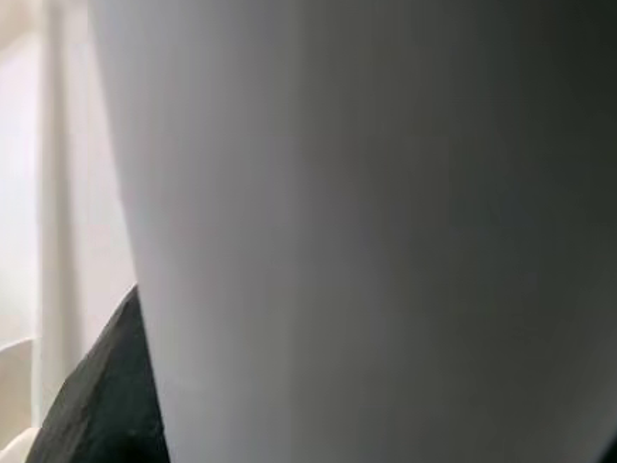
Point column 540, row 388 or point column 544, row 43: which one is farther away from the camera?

point column 540, row 388

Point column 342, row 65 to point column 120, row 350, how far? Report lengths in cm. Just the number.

4.5

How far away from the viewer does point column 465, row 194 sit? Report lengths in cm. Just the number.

4.6

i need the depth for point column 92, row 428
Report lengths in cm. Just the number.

6.1

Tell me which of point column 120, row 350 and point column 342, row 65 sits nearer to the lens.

point column 342, row 65

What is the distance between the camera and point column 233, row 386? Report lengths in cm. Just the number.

6.1

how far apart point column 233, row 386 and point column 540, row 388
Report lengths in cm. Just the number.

3.1

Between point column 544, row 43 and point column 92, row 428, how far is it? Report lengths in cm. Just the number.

5.7

